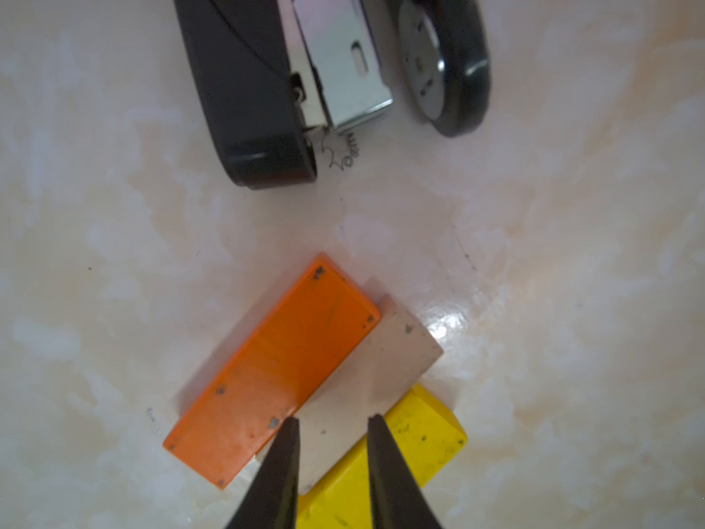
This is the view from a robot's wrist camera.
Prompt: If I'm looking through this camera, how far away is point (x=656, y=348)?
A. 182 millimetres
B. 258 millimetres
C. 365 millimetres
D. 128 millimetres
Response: D.

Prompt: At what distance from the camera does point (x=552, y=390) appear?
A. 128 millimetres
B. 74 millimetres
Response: A.

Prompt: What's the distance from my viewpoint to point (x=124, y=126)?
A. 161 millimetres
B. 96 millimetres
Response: B.

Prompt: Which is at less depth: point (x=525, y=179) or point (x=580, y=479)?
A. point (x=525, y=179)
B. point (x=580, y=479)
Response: A.

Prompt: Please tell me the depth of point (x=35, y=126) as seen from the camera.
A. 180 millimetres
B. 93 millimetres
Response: B.

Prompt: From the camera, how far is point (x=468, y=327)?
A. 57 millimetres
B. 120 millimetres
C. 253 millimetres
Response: B.

